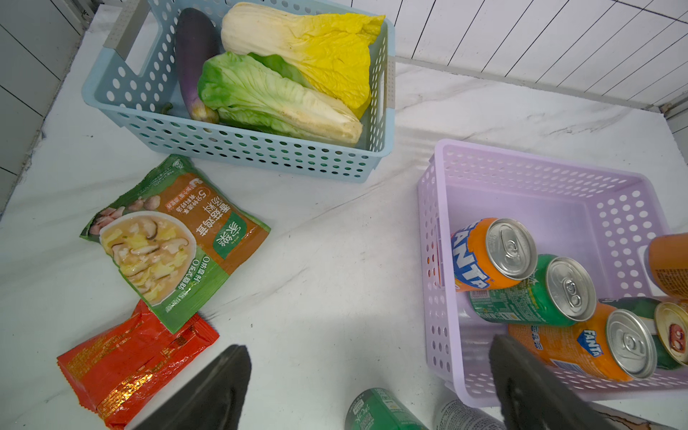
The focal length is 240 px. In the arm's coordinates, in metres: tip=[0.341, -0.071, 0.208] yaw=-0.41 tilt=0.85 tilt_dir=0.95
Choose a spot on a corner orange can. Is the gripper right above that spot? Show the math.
Corner orange can: at (493, 245)
Spot straight below the gripper: (316, 326)
Error right in the image ≈ 0.145 m
Error up in the image ≈ 0.066 m
Image right, in the arm's axes = (cos(yaw), sin(yaw)) = (cos(-0.41), sin(-0.41)) = (0.917, -0.399)
Image up, in the arm's axes = (-sin(yaw), cos(yaw)) = (0.399, 0.917)
Move = error right · image right + error up · image up = 0.145 · (0.917, -0.399) + 0.066 · (0.399, 0.917) = (0.159, 0.003) m
Goal = tip + move = (0.341, -0.071) + (0.159, 0.003) = (0.500, -0.068) m
Length of the move = √(0.159² + 0.003²) = 0.159 m
Lined up (within 0.02 m)? 0.159 ≥ 0.02, so no
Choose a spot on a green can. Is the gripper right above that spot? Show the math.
Green can: at (555, 297)
Spot straight below the gripper: (316, 326)
Error right in the image ≈ 0.201 m
Error up in the image ≈ 0.024 m
Image right, in the arm's axes = (cos(yaw), sin(yaw)) = (cos(-0.41), sin(-0.41)) = (0.917, -0.399)
Image up, in the arm's axes = (-sin(yaw), cos(yaw)) = (0.399, 0.917)
Move = error right · image right + error up · image up = 0.201 · (0.917, -0.399) + 0.024 · (0.399, 0.917) = (0.194, -0.058) m
Goal = tip + move = (0.341, -0.071) + (0.194, -0.058) = (0.535, -0.129) m
Length of the move = √(0.194² + (-0.058)²) = 0.202 m
Lined up (within 0.02 m)? 0.202 ≥ 0.02, so no
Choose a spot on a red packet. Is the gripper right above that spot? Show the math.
Red packet: at (125, 363)
Spot straight below the gripper: (316, 326)
Error right in the image ≈ -0.165 m
Error up in the image ≈ -0.025 m
Image right, in the arm's axes = (cos(yaw), sin(yaw)) = (cos(-0.41), sin(-0.41)) = (0.917, -0.399)
Image up, in the arm's axes = (-sin(yaw), cos(yaw)) = (0.399, 0.917)
Move = error right · image right + error up · image up = -0.165 · (0.917, -0.399) + (-0.025) · (0.399, 0.917) = (-0.161, 0.043) m
Goal = tip + move = (0.341, -0.071) + (-0.161, 0.043) = (0.180, -0.028) m
Length of the move = √((-0.161)² + 0.043²) = 0.167 m
Lined up (within 0.02 m)? 0.167 ≥ 0.02, so no
